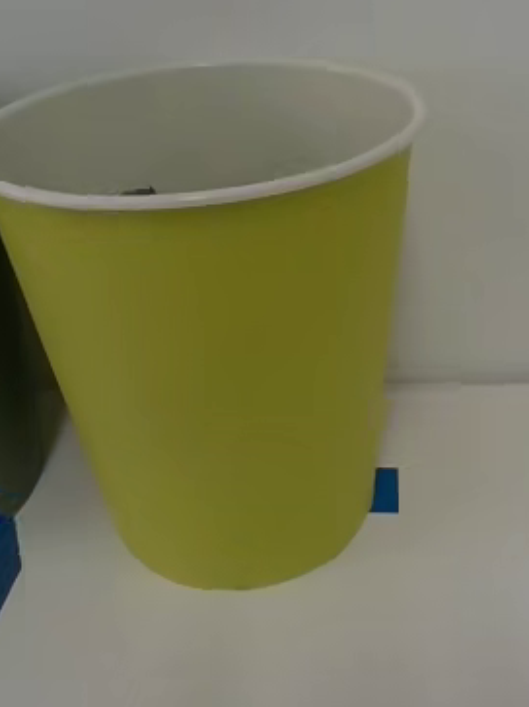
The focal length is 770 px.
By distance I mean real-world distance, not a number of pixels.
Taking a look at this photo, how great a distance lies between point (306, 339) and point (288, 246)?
0.050 meters

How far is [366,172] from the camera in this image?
280 mm

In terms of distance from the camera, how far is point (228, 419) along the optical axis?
0.335m

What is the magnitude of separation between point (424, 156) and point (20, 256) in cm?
25.4

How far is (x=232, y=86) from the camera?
1.384 feet

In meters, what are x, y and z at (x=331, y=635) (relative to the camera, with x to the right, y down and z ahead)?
(0.033, 0.136, 0.377)

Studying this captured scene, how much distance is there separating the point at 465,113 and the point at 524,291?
0.130m

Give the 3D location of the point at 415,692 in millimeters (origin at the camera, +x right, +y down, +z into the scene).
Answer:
(68, 152, 349)

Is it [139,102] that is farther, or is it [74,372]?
[139,102]

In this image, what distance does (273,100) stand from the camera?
1.374ft

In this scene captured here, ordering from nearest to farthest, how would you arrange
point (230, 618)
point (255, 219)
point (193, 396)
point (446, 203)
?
point (255, 219) < point (193, 396) < point (230, 618) < point (446, 203)

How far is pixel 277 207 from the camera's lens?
0.267 meters

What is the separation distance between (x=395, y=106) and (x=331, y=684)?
27.2cm

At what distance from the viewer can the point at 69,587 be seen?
16.39 inches

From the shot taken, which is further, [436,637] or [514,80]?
[514,80]

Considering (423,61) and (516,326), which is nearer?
(423,61)

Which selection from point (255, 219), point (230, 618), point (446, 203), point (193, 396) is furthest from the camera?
point (446, 203)

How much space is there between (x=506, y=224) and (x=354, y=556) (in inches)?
8.80

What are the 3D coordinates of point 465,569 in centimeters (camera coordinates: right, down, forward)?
(10.6, 11.3, 40.4)

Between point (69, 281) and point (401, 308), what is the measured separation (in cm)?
27.6

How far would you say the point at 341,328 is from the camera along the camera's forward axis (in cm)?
32.8

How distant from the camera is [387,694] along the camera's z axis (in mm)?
349

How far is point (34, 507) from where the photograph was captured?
18.48 inches
